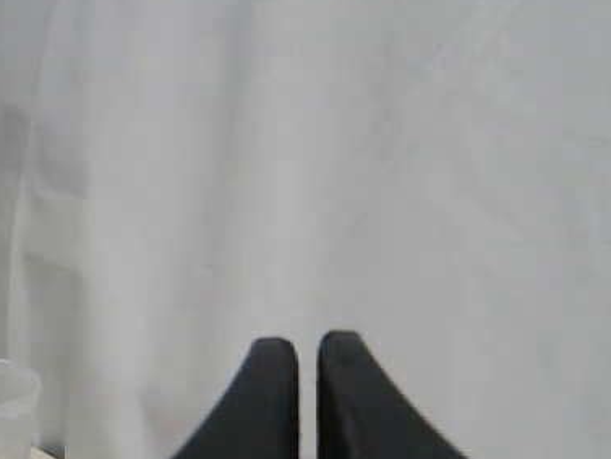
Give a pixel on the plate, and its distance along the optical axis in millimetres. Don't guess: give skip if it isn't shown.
skip
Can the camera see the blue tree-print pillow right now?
No.
From the camera, how far is the white curtain at pixel (456,93) (millimetres)? Digits only. Don't guess: give skip if it isn't shown.
667
